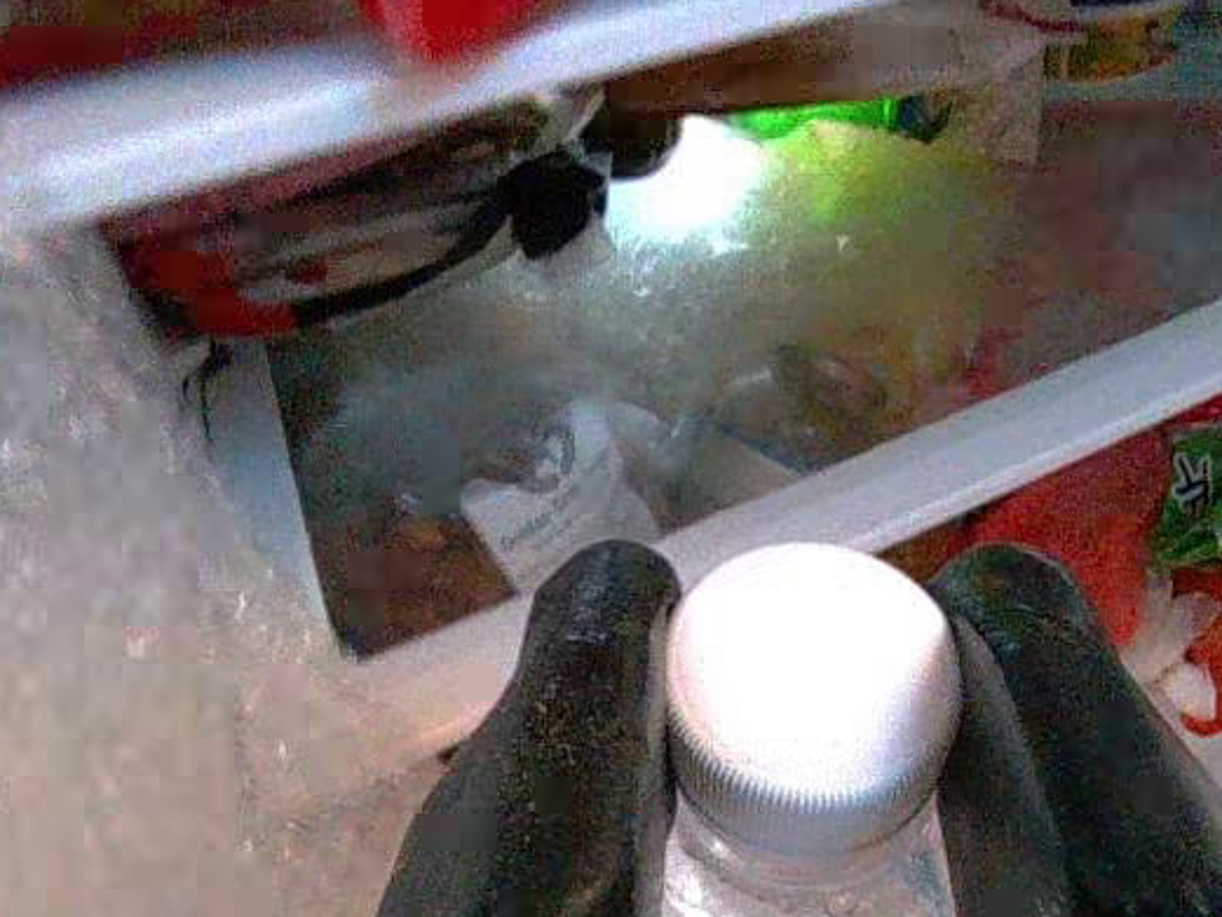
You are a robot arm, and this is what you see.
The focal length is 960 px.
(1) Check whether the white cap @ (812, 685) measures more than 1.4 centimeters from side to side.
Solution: yes
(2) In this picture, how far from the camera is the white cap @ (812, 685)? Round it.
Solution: about 8 centimeters
